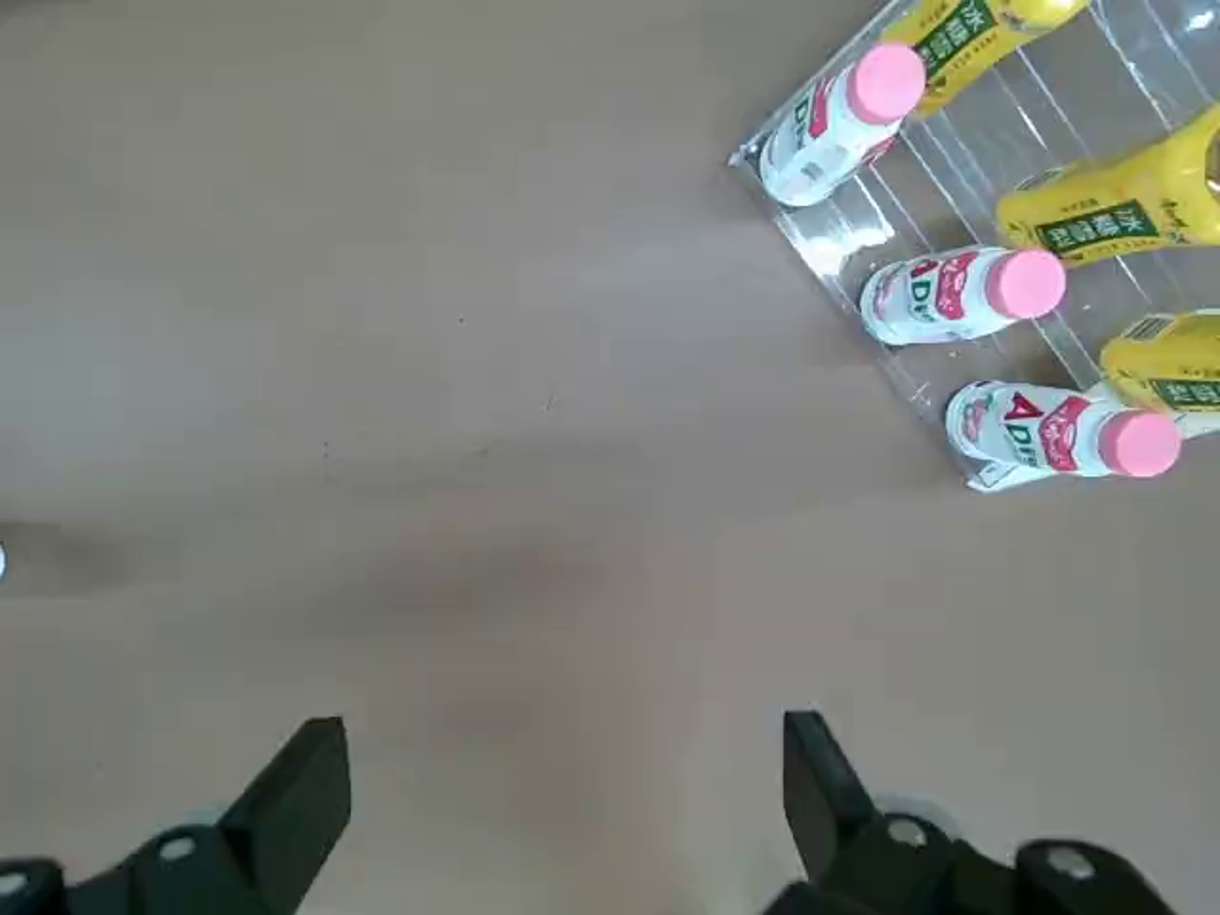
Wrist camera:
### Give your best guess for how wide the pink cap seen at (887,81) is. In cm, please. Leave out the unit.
4.1

